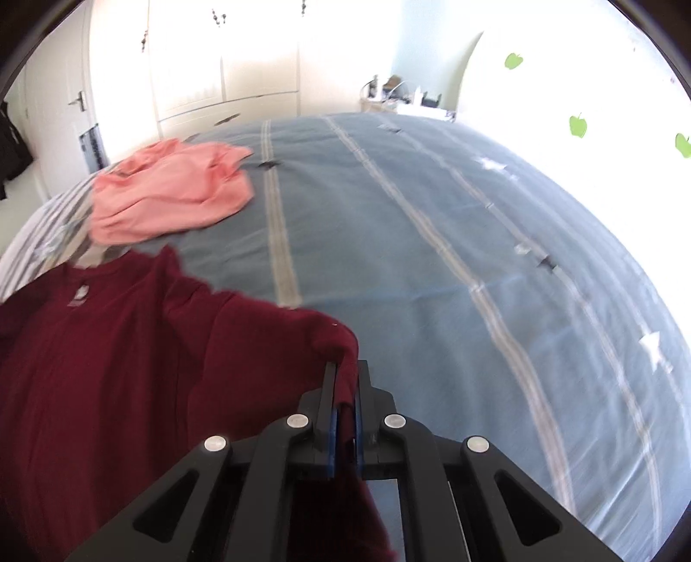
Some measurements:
Q1. i need the depth for the point at (380, 401)
Measure in cm. Number only.
A1. 8.0

Q2. Between the point at (226, 96) and the point at (180, 490), which is nearer the lens?
A2. point at (180, 490)

Q3. Please estimate how far the point at (480, 232) lies from the point at (380, 401). Measure in cm. Number only.
A3. 32.4

Q4. Based on this photo, what's the distance between the point at (180, 490) and the point at (445, 347)? Measure in cm. Number only.
A4. 20.3

Q5. Given 10 cm, is the point at (199, 203) nearer the camera than that? Reply YES or NO.
A5. NO

Q6. Is the point at (480, 232) nearer to the point the photo was taken from than the point at (263, 78)? Reply YES or NO.
A6. YES

Q7. Give me the depth of the point at (445, 347). Measure in cm. Number only.
A7. 20.6

Q8. I'd like to know the distance between the point at (263, 78) and the point at (199, 203). Measure in cm. Number only.
A8. 119.9

